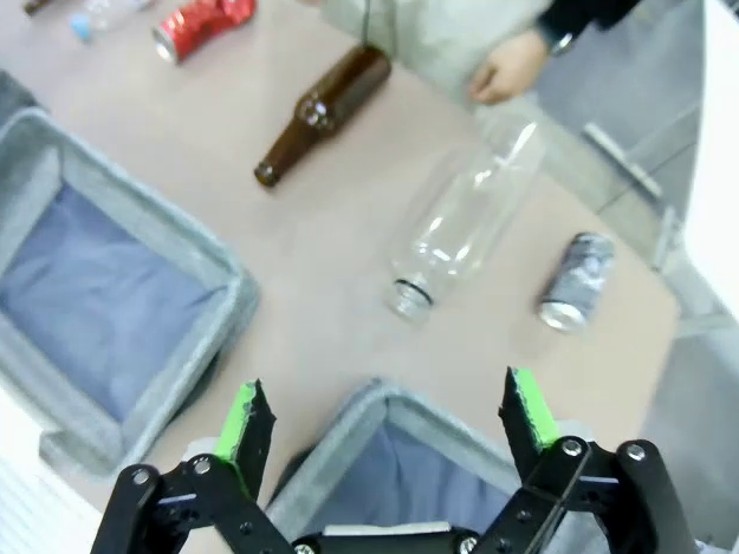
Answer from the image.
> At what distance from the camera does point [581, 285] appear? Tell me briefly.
The distance from the camera to point [581, 285] is 41.8 cm.
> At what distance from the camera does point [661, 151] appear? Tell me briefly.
The distance from the camera to point [661, 151] is 137.7 cm.
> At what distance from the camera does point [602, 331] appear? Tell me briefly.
The distance from the camera to point [602, 331] is 45.9 cm.
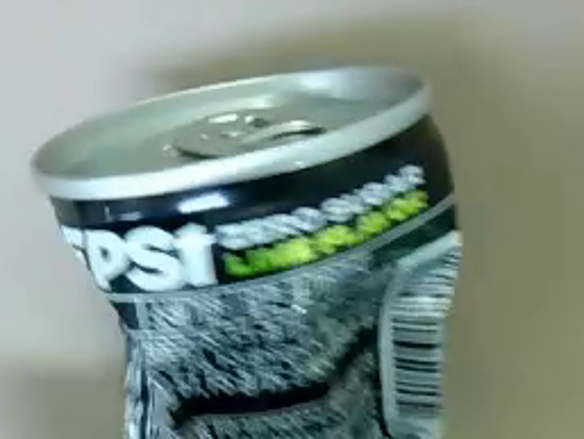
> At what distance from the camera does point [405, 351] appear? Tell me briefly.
The distance from the camera to point [405, 351] is 10.6 cm.
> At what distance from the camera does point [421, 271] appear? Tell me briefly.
The distance from the camera to point [421, 271] is 10.3 cm.
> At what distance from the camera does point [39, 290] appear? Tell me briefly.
The distance from the camera to point [39, 290] is 14.5 cm.
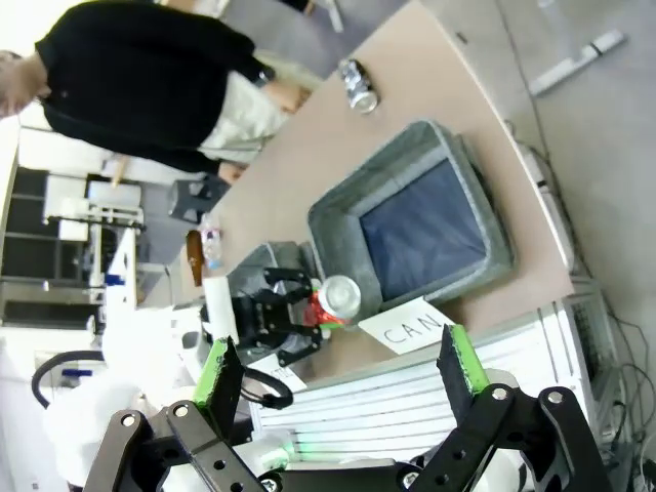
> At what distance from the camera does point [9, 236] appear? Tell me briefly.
The distance from the camera to point [9, 236] is 456.5 cm.
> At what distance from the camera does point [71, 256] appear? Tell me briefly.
The distance from the camera to point [71, 256] is 522.1 cm.
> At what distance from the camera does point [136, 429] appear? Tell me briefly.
The distance from the camera to point [136, 429] is 8.7 cm.
